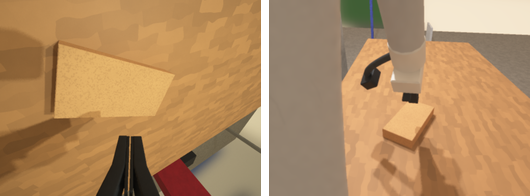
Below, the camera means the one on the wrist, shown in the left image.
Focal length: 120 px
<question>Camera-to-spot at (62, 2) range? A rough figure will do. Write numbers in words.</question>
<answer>Eleven centimetres</answer>
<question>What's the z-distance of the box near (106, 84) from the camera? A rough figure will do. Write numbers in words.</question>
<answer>Fourteen centimetres</answer>
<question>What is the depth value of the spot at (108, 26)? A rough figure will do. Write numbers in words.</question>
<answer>Fourteen centimetres</answer>
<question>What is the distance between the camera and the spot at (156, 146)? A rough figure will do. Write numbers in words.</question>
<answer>Thirty-five centimetres</answer>
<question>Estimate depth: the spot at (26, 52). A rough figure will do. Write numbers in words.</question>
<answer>Twelve centimetres</answer>
